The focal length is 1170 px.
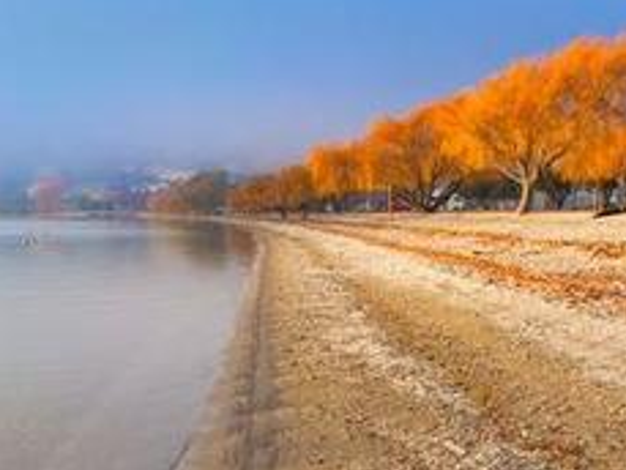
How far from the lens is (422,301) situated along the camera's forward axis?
111 ft

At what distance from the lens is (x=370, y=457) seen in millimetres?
13864

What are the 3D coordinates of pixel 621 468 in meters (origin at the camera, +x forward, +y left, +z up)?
(12.99, -3.25, -2.49)

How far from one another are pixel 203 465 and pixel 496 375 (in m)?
6.99

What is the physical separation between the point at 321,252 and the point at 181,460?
5682 cm

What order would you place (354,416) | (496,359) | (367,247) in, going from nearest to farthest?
(354,416) < (496,359) < (367,247)

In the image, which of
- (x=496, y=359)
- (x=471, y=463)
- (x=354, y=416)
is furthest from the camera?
(x=496, y=359)

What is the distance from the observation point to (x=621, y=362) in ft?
66.8

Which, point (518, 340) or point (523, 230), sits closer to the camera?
point (518, 340)

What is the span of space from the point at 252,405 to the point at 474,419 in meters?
3.69

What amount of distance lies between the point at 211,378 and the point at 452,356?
4.42 metres

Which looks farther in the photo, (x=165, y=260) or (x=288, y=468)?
(x=165, y=260)

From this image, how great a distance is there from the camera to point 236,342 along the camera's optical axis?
26854 mm

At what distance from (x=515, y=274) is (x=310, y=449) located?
2767cm

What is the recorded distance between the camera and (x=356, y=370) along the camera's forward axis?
20.7 metres

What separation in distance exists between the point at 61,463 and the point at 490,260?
3917cm

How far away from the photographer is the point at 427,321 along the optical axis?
93.0 feet

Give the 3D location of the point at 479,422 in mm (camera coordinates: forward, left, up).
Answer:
(15645, -2136, -2434)

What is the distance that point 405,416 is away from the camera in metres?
16.2

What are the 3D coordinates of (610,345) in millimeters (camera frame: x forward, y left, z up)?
(22367, -5404, -2030)

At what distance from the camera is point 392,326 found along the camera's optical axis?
1080 inches

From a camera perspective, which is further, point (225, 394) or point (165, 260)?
point (165, 260)

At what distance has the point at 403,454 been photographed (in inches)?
547
